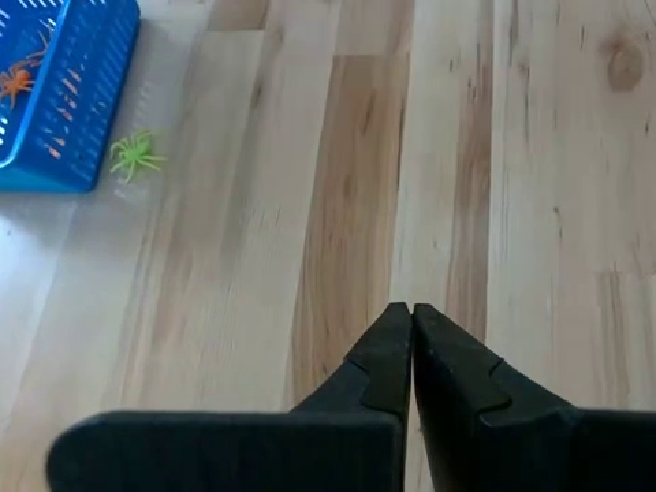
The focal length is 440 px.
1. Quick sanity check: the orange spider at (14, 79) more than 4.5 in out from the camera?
yep
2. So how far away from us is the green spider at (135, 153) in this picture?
10.3 in
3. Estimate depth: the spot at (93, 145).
10.0 in
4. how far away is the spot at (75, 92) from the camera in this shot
9.4 in
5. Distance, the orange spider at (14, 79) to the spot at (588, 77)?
13.0 in
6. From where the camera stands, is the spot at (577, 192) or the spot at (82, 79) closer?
the spot at (577, 192)
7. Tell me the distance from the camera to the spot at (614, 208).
7.5 in
